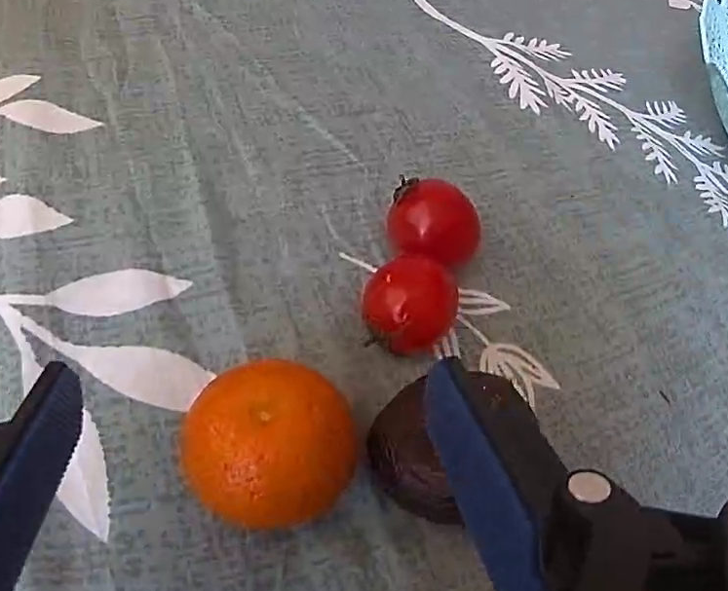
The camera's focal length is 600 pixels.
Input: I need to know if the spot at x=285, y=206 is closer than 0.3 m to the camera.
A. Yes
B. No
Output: A
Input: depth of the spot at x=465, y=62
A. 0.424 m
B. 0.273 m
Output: B
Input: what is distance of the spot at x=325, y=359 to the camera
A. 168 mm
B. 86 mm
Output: A
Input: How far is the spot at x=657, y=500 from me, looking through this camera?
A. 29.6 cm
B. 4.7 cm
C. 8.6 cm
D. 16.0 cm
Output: D
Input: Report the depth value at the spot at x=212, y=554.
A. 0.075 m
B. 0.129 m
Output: B
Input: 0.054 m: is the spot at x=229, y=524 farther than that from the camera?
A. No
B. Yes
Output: B
